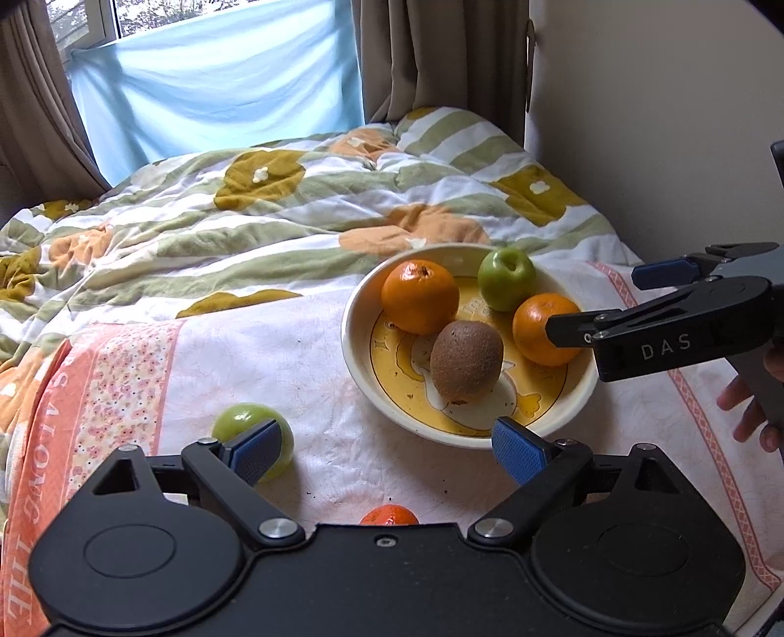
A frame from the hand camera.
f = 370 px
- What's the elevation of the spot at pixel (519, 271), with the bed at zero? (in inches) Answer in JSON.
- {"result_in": 2.0}
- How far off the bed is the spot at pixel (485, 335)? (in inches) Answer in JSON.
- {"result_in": 1.9}
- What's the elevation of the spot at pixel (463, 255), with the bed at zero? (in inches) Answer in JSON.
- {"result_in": 1.1}
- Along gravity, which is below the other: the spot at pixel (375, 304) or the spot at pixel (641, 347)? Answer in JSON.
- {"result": "spot at pixel (375, 304)"}
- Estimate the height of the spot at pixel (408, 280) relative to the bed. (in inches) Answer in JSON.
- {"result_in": 2.1}
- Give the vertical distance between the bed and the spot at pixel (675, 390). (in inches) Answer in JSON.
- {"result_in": 0.0}
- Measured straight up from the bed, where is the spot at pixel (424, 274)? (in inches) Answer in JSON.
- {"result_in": 2.2}
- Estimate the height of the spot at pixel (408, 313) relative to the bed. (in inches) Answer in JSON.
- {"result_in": 1.4}
